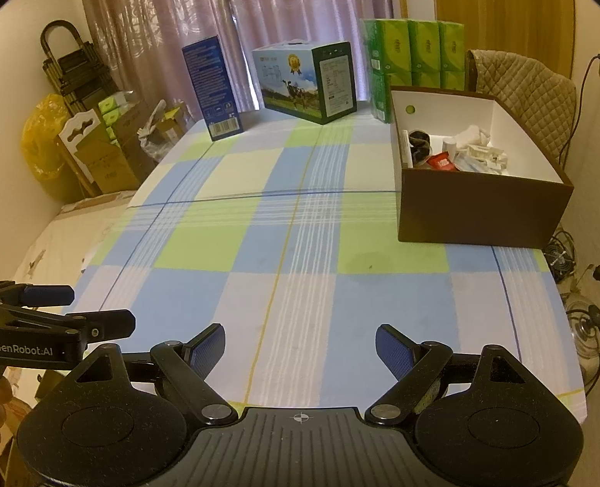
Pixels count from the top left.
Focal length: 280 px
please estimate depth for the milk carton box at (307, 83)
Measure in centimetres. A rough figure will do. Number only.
63
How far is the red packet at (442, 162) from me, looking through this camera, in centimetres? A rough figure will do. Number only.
46
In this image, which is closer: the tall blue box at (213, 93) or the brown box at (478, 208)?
brown box
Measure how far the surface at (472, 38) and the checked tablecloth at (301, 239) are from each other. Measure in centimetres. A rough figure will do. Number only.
75
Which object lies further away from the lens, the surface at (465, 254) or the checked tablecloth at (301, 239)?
checked tablecloth at (301, 239)
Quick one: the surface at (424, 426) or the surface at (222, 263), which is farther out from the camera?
surface at (222, 263)
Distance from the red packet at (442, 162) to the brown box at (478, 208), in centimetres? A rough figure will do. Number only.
18
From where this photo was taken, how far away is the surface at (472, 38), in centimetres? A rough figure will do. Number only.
54
